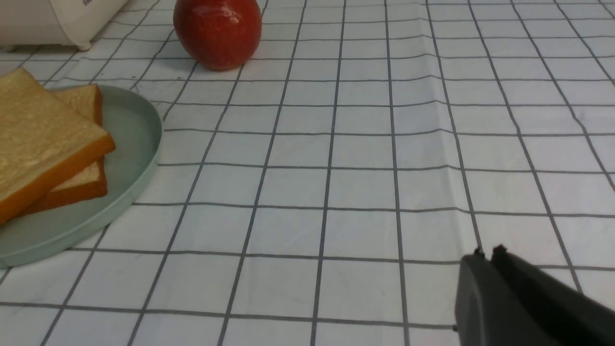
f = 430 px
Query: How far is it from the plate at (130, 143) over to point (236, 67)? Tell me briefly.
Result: My estimate is 0.135 m.
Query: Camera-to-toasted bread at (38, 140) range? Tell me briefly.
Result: The camera is 0.294 m from the toasted bread at (38, 140).
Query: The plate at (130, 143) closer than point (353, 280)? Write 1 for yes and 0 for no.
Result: 0
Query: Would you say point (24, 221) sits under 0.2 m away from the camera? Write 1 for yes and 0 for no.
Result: 0
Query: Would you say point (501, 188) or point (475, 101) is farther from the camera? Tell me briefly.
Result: Looks like point (475, 101).
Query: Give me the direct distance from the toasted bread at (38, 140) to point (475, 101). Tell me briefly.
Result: Close to 0.328 m.
